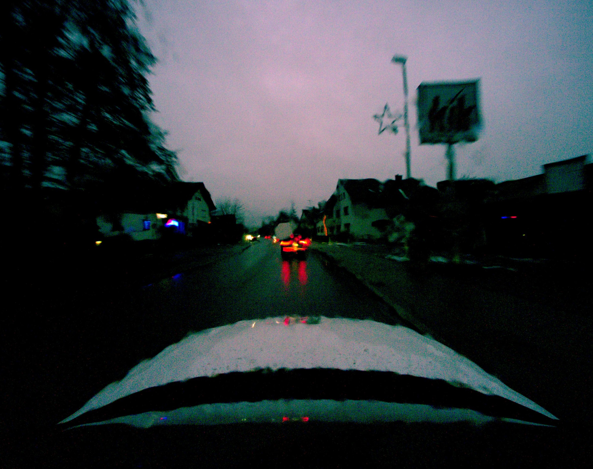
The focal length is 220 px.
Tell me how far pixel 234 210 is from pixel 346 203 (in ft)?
95.4

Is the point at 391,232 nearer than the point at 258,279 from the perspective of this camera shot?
No

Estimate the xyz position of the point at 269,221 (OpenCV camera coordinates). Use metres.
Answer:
(-5.43, -2.09, 39.13)

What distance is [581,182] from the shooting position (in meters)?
10.2

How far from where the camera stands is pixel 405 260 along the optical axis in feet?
34.5

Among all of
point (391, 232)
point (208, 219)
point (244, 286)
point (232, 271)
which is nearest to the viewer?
point (244, 286)

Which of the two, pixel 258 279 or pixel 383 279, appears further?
pixel 258 279

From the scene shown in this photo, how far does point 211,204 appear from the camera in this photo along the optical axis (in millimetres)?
45026

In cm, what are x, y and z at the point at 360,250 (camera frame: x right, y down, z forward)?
(489, 137, 1808)

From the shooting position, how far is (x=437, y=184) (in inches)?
1054

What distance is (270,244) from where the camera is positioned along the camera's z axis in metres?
39.0

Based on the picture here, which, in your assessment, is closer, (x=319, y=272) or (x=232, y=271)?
(x=319, y=272)

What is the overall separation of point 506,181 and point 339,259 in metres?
11.2

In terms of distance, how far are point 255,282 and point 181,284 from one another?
2652 millimetres

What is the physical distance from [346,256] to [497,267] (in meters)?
7.06

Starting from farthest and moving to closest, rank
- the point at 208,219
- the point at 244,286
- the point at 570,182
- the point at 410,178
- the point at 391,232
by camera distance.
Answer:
the point at 208,219
the point at 391,232
the point at 570,182
the point at 410,178
the point at 244,286

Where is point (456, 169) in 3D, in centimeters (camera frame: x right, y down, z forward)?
(545, -219, 778)

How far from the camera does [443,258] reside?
435 inches

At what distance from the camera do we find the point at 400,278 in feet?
22.7

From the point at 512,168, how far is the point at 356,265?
11.4 metres

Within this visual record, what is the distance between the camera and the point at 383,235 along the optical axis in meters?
35.8

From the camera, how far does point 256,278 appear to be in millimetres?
7981

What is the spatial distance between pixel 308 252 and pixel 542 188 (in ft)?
43.5
